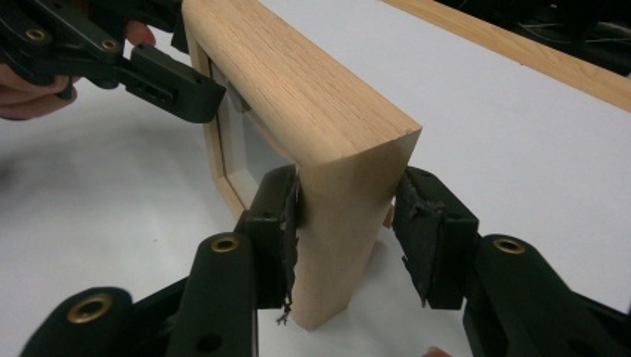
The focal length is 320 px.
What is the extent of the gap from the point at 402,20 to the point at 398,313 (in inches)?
13.45

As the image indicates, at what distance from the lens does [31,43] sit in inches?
4.49

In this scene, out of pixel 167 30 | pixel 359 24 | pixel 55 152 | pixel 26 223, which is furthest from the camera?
pixel 359 24

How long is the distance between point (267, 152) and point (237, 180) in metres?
0.07

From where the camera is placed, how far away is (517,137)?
25.4 centimetres

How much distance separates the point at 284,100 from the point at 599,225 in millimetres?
225

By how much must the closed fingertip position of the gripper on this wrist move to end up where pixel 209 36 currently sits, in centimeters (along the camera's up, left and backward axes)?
(5.7, 4.6, -0.2)

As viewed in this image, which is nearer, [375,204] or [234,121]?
[375,204]

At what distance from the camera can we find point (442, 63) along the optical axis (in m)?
0.32

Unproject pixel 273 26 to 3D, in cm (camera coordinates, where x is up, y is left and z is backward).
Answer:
(5.7, 1.6, -12.0)

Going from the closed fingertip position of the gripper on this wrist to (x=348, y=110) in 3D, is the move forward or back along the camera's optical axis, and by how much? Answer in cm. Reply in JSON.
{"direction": "back", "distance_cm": 3.0}

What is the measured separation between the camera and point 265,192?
0.08 meters

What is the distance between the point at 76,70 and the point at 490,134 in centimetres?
26.7

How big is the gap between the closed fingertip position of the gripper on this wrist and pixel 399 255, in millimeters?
97

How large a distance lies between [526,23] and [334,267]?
1.94 metres

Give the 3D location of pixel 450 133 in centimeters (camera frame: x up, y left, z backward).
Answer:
(3.6, -10.8, -25.7)

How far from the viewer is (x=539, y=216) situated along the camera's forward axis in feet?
0.68

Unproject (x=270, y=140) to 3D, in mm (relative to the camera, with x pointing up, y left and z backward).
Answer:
(13, 15, -109)

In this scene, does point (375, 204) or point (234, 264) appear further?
point (375, 204)

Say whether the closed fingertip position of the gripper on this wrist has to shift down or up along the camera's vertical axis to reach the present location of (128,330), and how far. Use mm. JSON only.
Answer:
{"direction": "down", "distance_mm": 20}

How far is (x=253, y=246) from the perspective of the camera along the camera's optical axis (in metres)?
0.07

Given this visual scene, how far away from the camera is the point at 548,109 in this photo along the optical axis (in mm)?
275

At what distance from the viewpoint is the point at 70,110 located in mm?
283

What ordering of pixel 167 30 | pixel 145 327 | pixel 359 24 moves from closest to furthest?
pixel 145 327, pixel 167 30, pixel 359 24

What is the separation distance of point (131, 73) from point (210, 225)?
103mm

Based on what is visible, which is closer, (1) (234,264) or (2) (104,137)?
(1) (234,264)

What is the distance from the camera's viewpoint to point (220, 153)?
0.614ft
